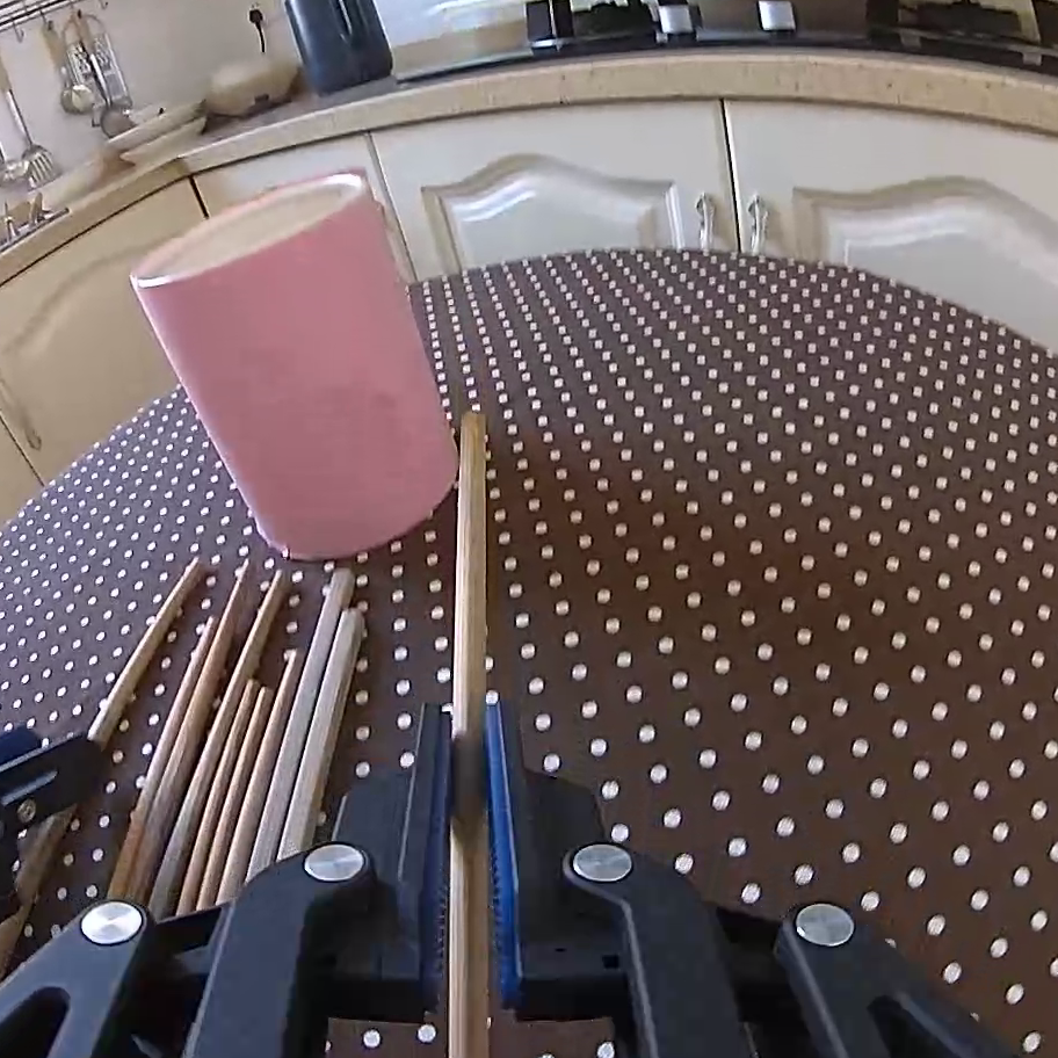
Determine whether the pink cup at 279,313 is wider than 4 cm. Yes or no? Yes
